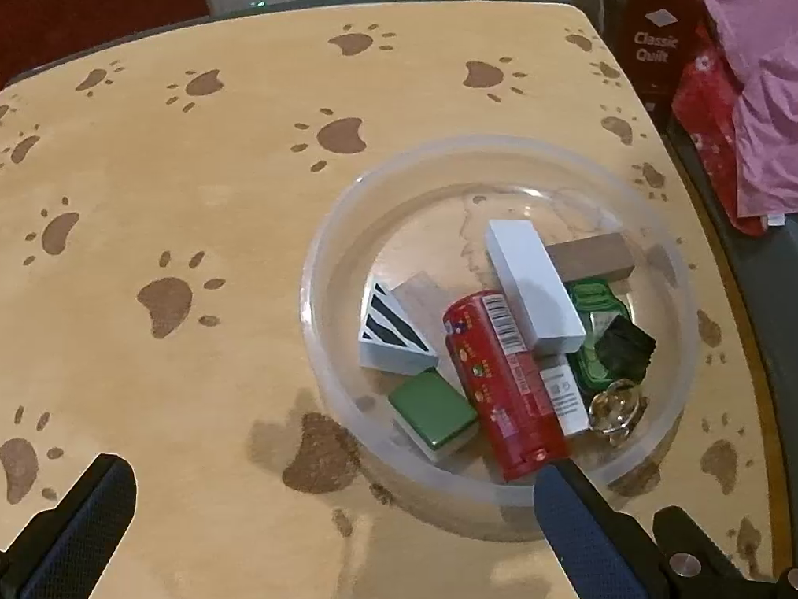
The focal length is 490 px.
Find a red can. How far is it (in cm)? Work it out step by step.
Position in the image: (499, 374)
Edges: (468, 398), (537, 367)
Apparent size = √((537 − 468)² + (398 − 367)²) = 76 px
Physical size ≈ 3.5 cm
Depth = focal length × physical size / apparent size = 490 × 3.5 / 76 = 22.6 cm
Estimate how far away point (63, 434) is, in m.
0.27
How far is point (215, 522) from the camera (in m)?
0.24
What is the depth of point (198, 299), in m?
0.30
